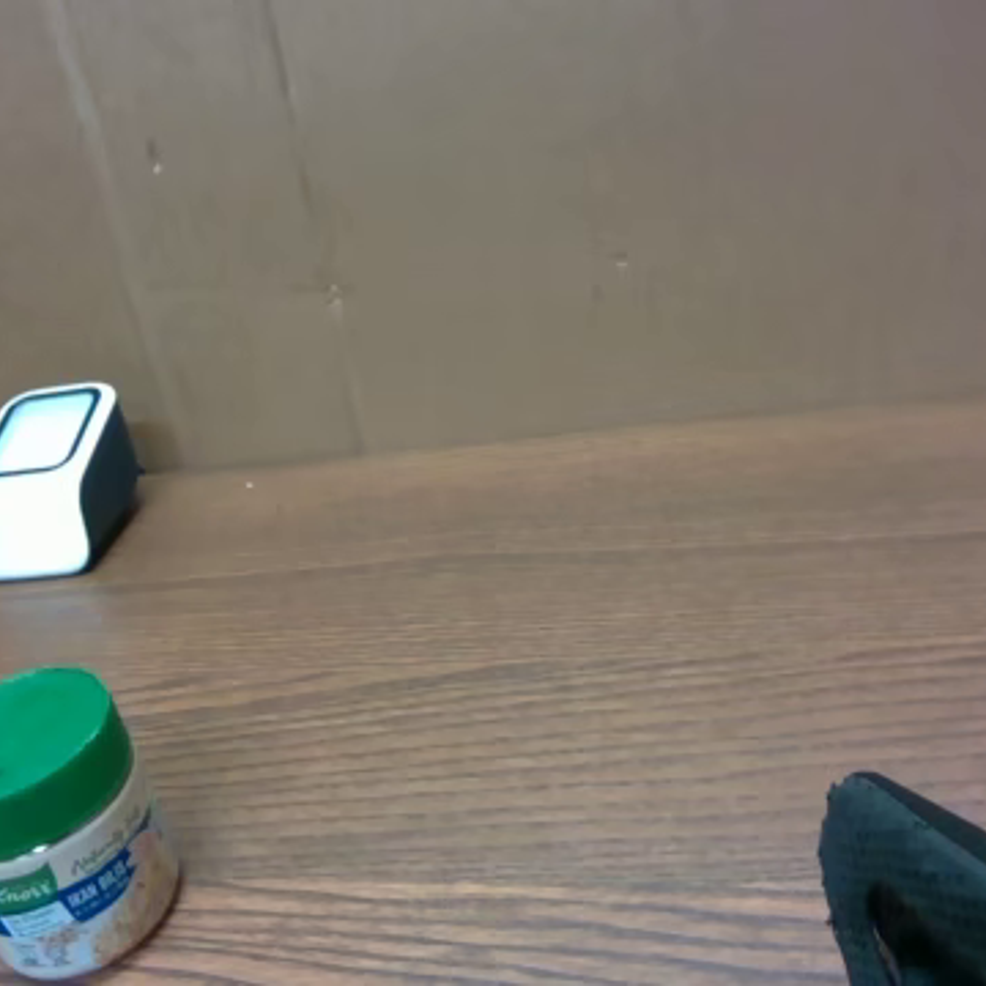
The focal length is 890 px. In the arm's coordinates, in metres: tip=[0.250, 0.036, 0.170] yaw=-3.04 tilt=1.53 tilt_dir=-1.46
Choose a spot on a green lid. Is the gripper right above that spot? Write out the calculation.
Green lid: at (28, 754)
Where the gripper would land: below the picture
Offset right in the picture ≈ -0.139 m
Offset up in the picture ≈ 0.139 m
Picture right, in the arm's axes = (cos(yaw), sin(yaw)) = (cos(-3.04), sin(-3.04)) = (-0.995, -0.101)
Picture up, in the arm's axes = (-sin(yaw), cos(yaw)) = (0.101, -0.995)
Move = offset right × picture right + offset up × picture up = -0.139 × (-0.995, -0.101) + 0.139 × (0.101, -0.995) = (0.152, -0.124) m
New position = tip + move = (0.250, 0.036) + (0.152, -0.124) = (0.402, -0.088) m
Distance to move = √(0.152² + (-0.124)²) = 0.196 m
Lined up (within 0.02 m)? 0.196 ≥ 0.02, so no
